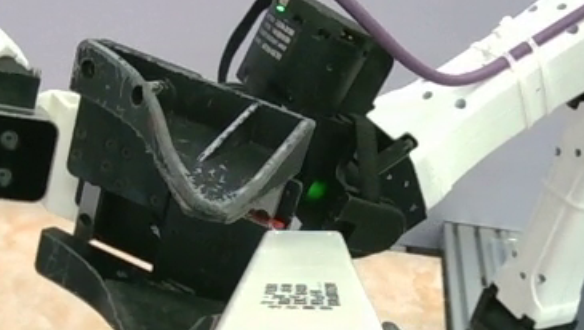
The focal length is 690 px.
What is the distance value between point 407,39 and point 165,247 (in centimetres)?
60.1

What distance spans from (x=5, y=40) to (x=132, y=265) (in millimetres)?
125

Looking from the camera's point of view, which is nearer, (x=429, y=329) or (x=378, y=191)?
(x=378, y=191)

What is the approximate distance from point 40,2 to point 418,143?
629mm

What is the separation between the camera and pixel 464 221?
0.965m

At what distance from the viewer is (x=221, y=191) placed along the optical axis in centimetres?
21.8

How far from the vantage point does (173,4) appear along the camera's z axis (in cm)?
85.2

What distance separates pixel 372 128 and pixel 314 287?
0.255 meters

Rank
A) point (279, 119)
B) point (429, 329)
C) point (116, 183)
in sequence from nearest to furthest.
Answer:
point (279, 119) → point (116, 183) → point (429, 329)

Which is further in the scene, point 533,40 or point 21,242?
point 21,242

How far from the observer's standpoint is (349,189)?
0.379 metres

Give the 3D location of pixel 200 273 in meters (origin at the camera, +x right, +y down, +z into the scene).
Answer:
(-0.039, 0.047, 0.295)

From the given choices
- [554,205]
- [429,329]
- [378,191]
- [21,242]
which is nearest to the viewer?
[378,191]

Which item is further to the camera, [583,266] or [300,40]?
[583,266]

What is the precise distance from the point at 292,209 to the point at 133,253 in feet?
0.259

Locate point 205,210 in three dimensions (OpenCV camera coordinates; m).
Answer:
(-0.025, 0.014, 0.204)

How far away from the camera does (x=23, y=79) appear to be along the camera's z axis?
1.053 ft

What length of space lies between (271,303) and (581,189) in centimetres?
45.5

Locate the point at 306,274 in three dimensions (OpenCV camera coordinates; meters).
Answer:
(0.003, 0.025, 0.154)

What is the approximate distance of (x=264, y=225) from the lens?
28.7 cm

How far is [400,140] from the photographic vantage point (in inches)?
15.86

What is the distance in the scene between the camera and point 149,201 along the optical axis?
11.64 inches

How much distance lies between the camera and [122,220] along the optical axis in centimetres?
31.2
